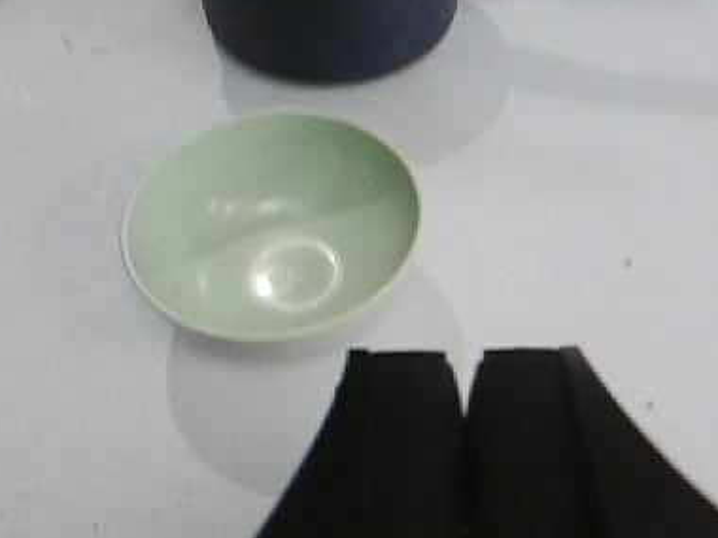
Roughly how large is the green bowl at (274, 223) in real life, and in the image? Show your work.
True span ≈ 13.6 cm
Edges: (123, 226), (418, 226)
Span in the image = 418 - 123 = 295 px
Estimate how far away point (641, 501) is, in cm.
8.4
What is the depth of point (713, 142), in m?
0.56
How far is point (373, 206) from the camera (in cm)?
48.9
